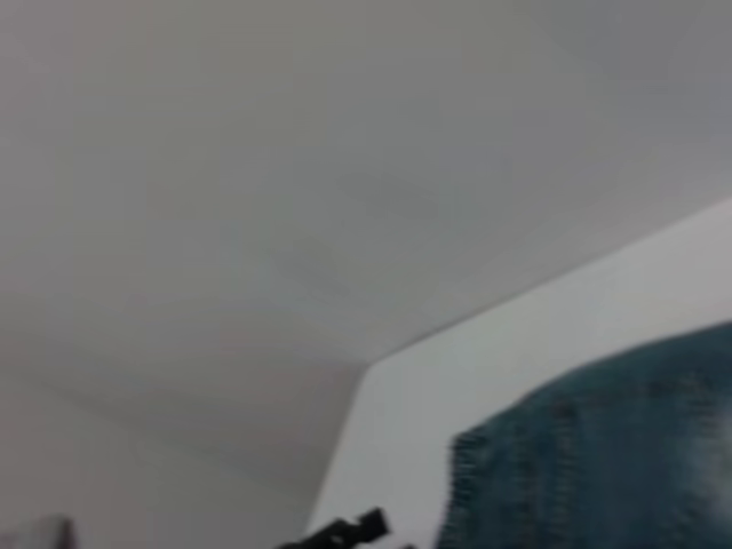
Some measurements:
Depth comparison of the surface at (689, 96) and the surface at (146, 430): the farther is the surface at (146, 430).
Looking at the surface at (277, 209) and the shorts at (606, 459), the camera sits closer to the shorts at (606, 459).
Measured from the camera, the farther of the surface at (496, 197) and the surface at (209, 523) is the surface at (209, 523).
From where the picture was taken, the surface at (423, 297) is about 74 centimetres away.
